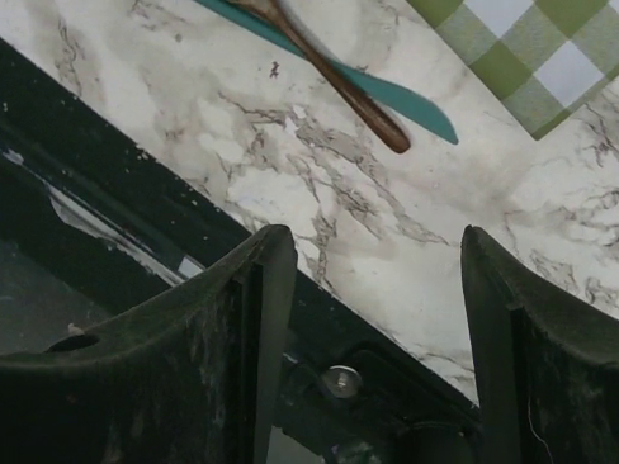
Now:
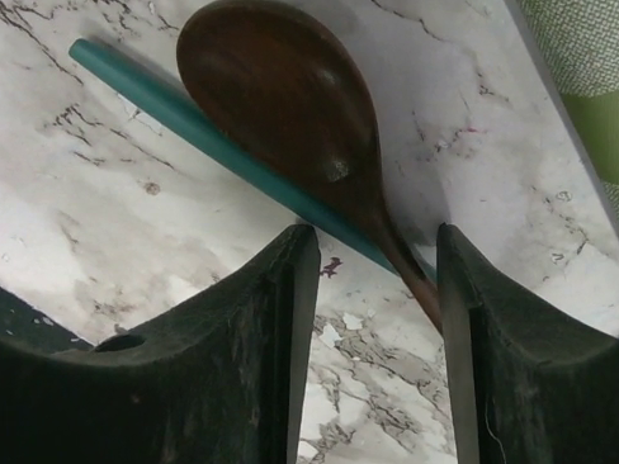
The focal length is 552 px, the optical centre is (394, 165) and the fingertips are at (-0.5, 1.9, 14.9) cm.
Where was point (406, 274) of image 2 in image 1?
[316, 63]
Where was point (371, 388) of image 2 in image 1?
[329, 172]
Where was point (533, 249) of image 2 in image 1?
[372, 27]
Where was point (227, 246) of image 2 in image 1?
[220, 68]
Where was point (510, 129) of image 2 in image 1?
out of view
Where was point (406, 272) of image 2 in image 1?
[316, 61]
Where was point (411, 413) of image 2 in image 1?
[364, 194]
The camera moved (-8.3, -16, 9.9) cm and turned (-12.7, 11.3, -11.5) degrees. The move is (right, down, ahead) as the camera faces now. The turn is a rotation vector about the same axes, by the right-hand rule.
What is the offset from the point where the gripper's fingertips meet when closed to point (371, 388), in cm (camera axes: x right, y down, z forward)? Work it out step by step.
Match in image 1: (329, 172)
Lens distortion: small
With the camera's turn undone = (329, 172) rotated by (12.7, -11.3, 11.5) degrees = (224, 20)
Shift in y = 20 - 388 = -368 px
Pixels from centre = 20 - 165 = -145 px
Depth = (focal length × move down - pixels from centre × move ahead) / shift = (552 × (-16) - (-145) × 9.9) / (-368) = (-8832 - (-1435.5)) / (-368) = -7396.5 / (-368) = 20.1 cm
Right of the camera = (x - centre x) × depth / focal length = (371 - 394) × 20.1 / 552 = -0.8 cm
Down from the camera = (y - centre y) × depth / focal length = (388 - 165) × 20.1 / 552 = 8.1 cm
From the fingertips = (right, down, depth) - fingertips = (-0.8, 8.1, 20.1) - (-0.5, 1.9, 14.9) = (-0.3, 6.2, 5.2) cm
If I closed now, would that point be between the fingertips? no
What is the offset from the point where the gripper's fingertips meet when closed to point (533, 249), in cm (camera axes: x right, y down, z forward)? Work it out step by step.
Match in image 1: (372, 27)
Lens distortion: small
With the camera's turn undone = (372, 27) rotated by (12.7, -11.3, 11.5) degrees = (299, -131)
Shift in y = -131 - 249 = -380 px
Pixels from centre = -131 - 165 = -296 px
Depth = (focal length × move down - pixels from centre × move ahead) / shift = (552 × (-16) - (-296) × 9.9) / (-380) = (-8832 - (-2930.4)) / (-380) = -5901.6 / (-380) = 15.5 cm
Right of the camera = (x - centre x) × depth / focal length = (533 - 394) × 15.5 / 552 = 3.9 cm
Down from the camera = (y - centre y) × depth / focal length = (249 - 165) × 15.5 / 552 = 2.4 cm
From the fingertips = (right, down, depth) - fingertips = (3.9, 2.4, 15.5) - (-0.5, 1.9, 14.9) = (4.4, 0.5, 0.6) cm
If I closed now, would that point be between the fingertips? maybe
